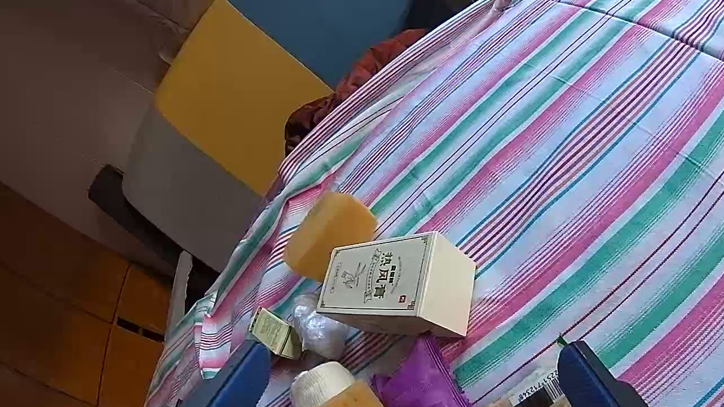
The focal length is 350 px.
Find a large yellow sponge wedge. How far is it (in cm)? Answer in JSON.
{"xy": [338, 221], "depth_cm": 28.6}
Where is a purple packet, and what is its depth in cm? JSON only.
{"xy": [422, 392], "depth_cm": 17.8}
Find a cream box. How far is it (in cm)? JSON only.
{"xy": [410, 284], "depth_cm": 19.1}
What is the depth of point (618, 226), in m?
0.172
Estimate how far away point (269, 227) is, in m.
0.404
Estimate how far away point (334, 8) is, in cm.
69.3
